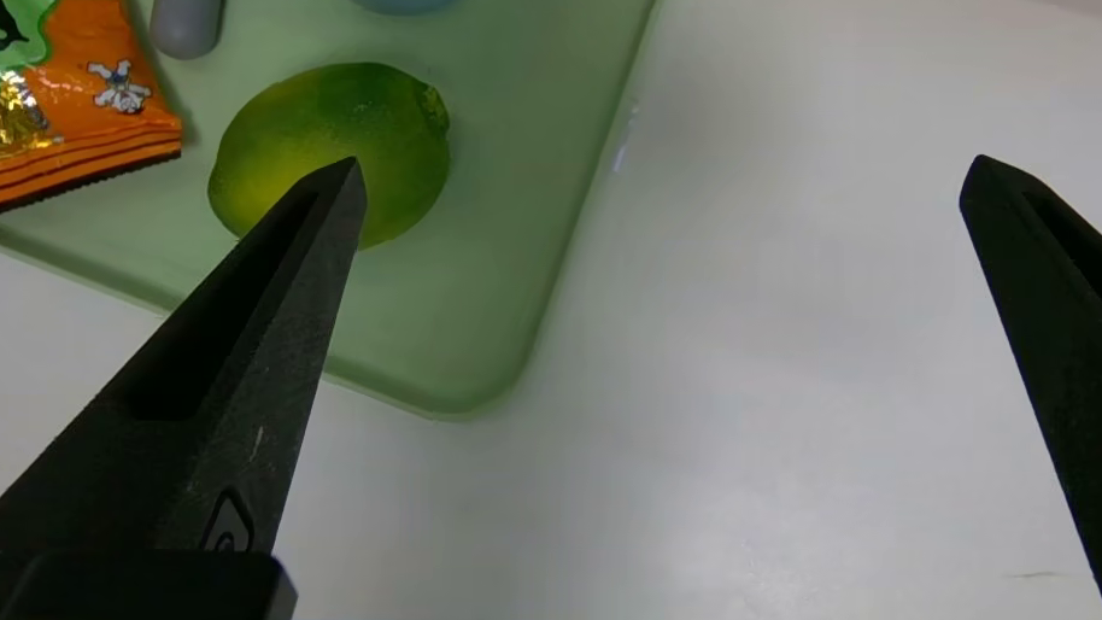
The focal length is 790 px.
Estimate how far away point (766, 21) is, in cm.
31.0
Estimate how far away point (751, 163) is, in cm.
30.5
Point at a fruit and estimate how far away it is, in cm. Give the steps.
Position in the image: (349, 110)
Edge pixels: (221, 141), (449, 163)
Size in pixels = sqrt((449 - 221)^2 + (163 - 141)^2) = 229 px
Actual size: about 7.6 cm
Depth = focal length * actual size / size in pixels = 790 * 7.6 / 229 = 26.2 cm
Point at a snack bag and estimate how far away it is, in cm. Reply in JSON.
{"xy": [33, 112], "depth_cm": 28.5}
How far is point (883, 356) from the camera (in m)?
0.294
